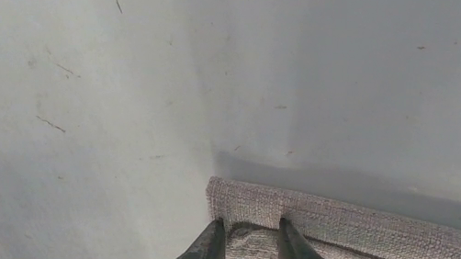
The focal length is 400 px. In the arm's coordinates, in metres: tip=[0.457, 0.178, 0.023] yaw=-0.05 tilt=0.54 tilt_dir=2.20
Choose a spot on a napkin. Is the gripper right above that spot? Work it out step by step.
Napkin: pixel (432, 258)
Going straight down, the gripper lands at: (252, 226)
Gap right in the picture ≈ 0.063 m
Gap up in the picture ≈ 0.002 m
Picture right, in the arm's axes = (cos(yaw), sin(yaw)) = (cos(-0.05), sin(-0.05)) = (0.999, -0.050)
Picture up, in the arm's axes = (-sin(yaw), cos(yaw)) = (0.050, 0.999)
Move = gap right × picture right + gap up × picture up = 0.063 × (0.999, -0.050) + 0.002 × (0.050, 0.999) = (0.063, -0.001) m
Target = tip + move = (0.457, 0.178) + (0.063, -0.001) = (0.520, 0.177) m
Distance to move = √(0.063² + (-0.001)²) = 0.063 m
Lined up (within 0.02 m)? 0.063 ≥ 0.02, so no
